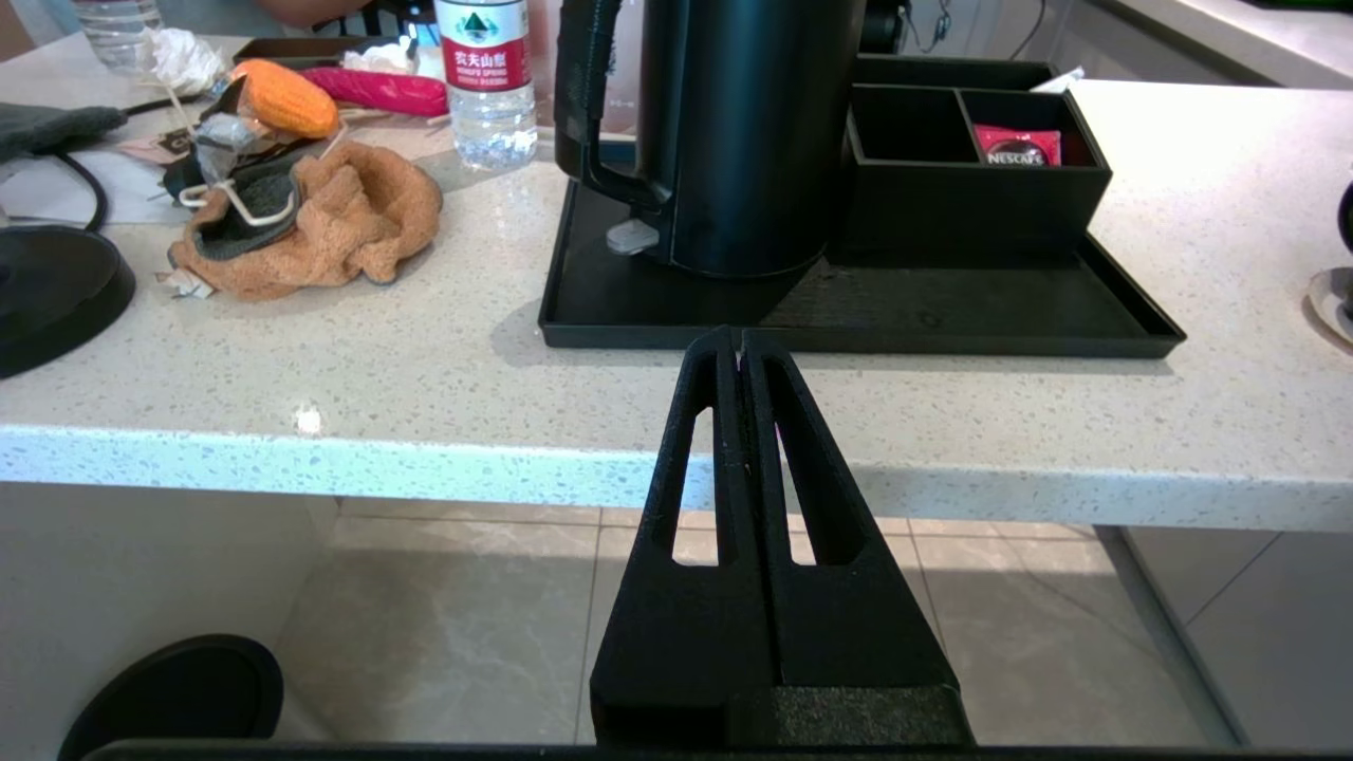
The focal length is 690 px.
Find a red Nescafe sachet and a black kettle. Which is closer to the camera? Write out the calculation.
Red Nescafe sachet: pixel (1012, 146), depth: about 49.3 cm
Black kettle: pixel (730, 186), depth: about 40.5 cm
Comparison: 40.5 < 49.3
Closer: black kettle
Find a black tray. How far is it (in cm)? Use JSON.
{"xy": [932, 302], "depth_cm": 43.6}
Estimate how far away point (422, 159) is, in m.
0.561
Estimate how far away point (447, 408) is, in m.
0.357
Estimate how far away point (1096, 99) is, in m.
0.713
